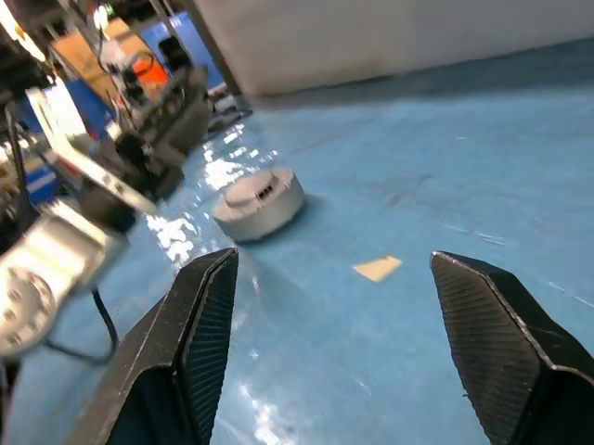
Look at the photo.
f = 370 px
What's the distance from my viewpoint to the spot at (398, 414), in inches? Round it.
6
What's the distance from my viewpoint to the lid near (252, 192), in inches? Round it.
14
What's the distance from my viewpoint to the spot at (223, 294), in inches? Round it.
3
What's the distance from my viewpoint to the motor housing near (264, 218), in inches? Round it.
14
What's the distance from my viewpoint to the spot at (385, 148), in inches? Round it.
16
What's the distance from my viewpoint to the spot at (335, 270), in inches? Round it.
11
